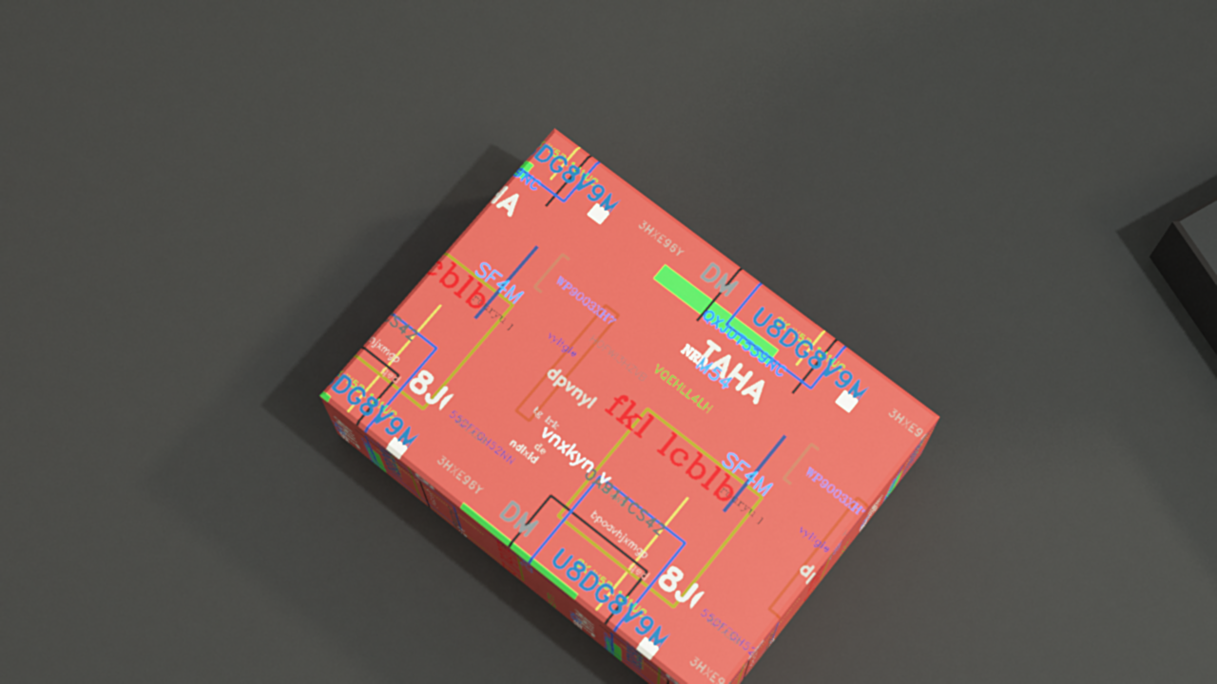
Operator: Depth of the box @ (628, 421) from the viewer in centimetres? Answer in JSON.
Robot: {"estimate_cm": 39.6}
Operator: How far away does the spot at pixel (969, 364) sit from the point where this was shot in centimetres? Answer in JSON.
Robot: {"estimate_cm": 42.8}
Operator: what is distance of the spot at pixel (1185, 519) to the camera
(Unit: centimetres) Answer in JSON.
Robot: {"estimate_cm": 41.9}
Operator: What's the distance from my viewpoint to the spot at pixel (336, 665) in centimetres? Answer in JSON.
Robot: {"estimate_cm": 41.2}
